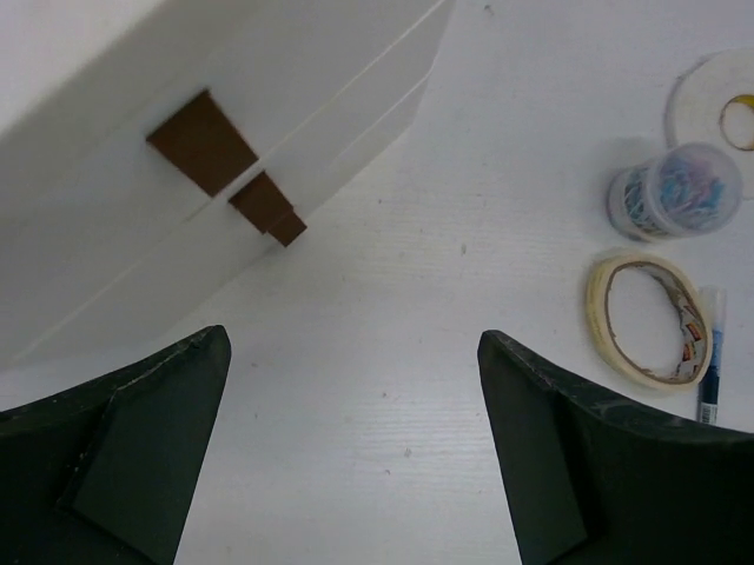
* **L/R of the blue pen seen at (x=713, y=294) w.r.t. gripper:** Right.
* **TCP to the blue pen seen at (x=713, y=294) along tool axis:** 0.132 m.
